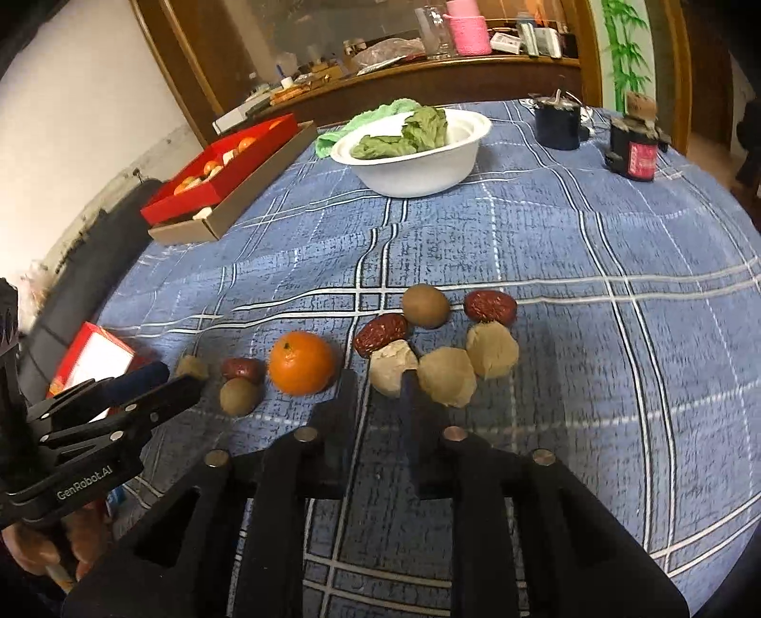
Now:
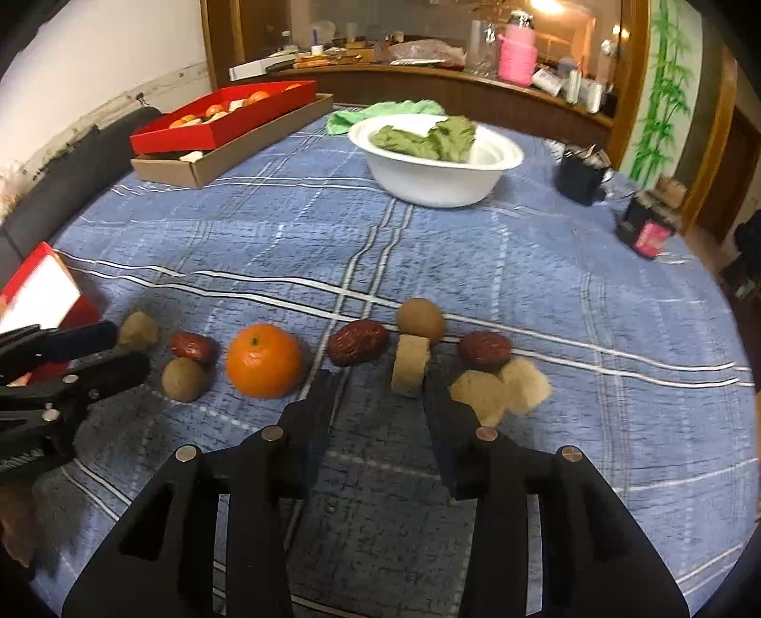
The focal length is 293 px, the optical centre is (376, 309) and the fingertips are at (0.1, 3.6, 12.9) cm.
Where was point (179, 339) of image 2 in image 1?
[228, 366]
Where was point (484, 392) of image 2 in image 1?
[497, 347]
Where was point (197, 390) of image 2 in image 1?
[252, 403]
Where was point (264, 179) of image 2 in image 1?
[273, 216]
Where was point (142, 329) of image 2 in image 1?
[194, 368]
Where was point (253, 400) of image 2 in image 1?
[299, 399]
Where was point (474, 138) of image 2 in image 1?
[446, 121]
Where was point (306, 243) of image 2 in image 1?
[320, 260]
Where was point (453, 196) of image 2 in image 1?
[438, 180]
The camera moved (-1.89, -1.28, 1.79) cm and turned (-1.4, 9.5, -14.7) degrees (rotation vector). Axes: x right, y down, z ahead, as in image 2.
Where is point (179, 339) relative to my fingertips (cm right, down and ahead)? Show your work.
Match in image 1: (228, 366)
Lens distortion: too large to triangulate
Estimated depth: about 13.2 cm
Right of the camera: about -10.7 cm
Down from the camera: about 1.6 cm
From the fingertips = (right, down, depth) - fingertips = (-10.7, 1.6, 13.2) - (0.1, 3.6, 12.9) = (-10.8, -2.0, 0.3) cm
Between the fingers? no
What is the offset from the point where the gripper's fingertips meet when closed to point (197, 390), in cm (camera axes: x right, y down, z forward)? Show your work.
Match in image 1: (252, 403)
Lens distortion: too large to triangulate
Estimated depth: about 12.0 cm
Right of the camera: about -8.8 cm
Down from the camera: about 3.9 cm
From the fingertips = (right, down, depth) - fingertips = (-8.8, 3.9, 12.0) - (0.1, 3.6, 12.9) = (-8.9, 0.3, -0.9) cm
Between the fingers? no
